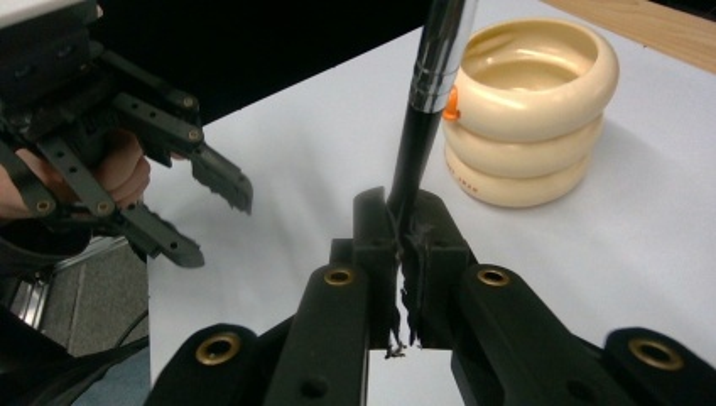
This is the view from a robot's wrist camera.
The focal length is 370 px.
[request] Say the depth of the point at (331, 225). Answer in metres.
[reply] 0.303 m.
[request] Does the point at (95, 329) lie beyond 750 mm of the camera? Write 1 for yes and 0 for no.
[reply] 1
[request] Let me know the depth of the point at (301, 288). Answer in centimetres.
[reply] 27.5 cm.
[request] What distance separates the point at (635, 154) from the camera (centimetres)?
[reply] 27.4 cm.
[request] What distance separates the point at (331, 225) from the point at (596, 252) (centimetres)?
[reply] 18.9 cm.
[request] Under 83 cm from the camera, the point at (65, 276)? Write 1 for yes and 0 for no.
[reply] 0
